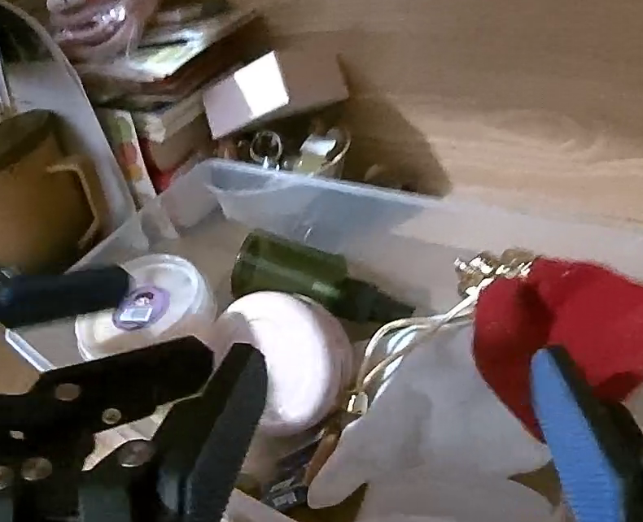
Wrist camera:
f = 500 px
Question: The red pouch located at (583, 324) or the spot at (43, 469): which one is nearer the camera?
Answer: It's the spot at (43, 469).

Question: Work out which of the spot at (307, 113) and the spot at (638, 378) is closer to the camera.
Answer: The spot at (638, 378).

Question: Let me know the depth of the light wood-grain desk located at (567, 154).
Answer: Its depth is about 29.6 cm.

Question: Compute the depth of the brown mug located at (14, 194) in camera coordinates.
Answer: The brown mug located at (14, 194) sits about 29.3 cm away.

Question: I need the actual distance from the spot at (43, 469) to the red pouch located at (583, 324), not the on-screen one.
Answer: Estimated: 15.9 cm.

